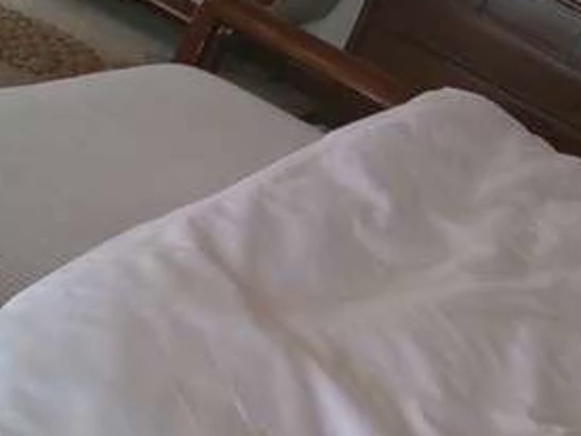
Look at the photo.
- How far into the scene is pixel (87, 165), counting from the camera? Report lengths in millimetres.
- About 1091 mm from the camera.
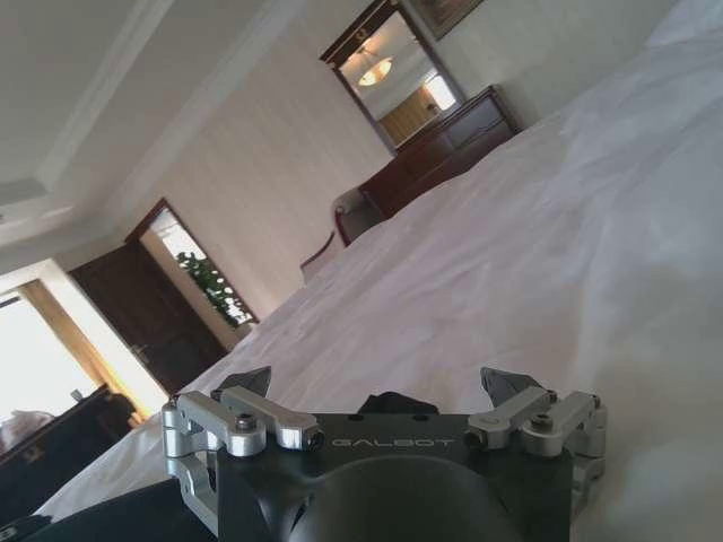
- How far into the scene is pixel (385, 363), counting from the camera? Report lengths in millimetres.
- About 363 mm from the camera.
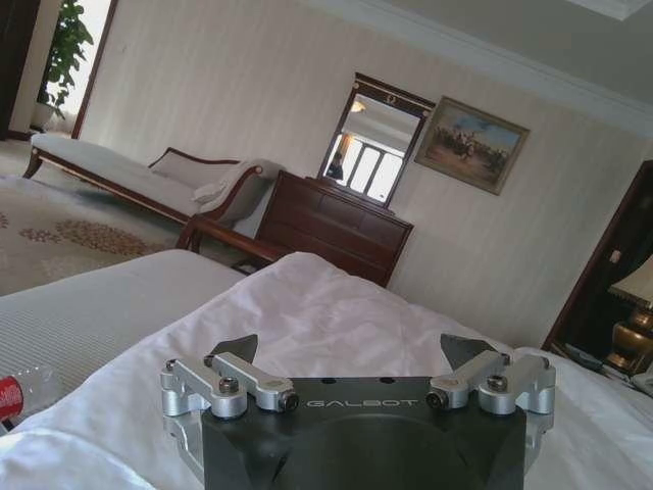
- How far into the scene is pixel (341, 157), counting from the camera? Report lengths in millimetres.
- About 3610 mm from the camera.
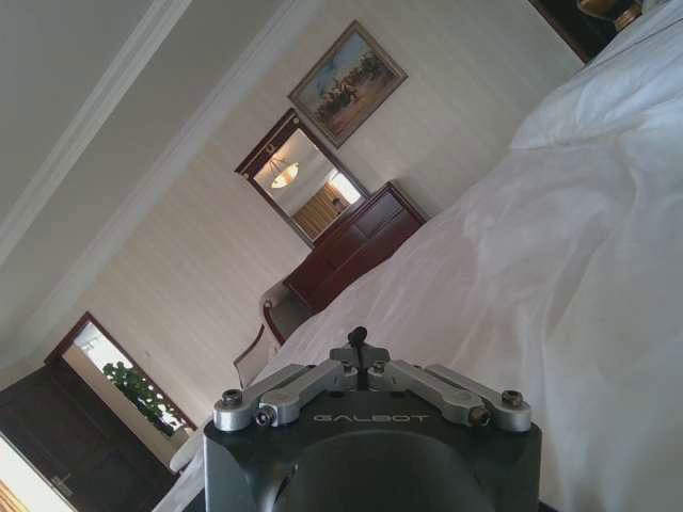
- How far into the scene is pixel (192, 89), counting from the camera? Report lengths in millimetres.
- About 3289 mm from the camera.
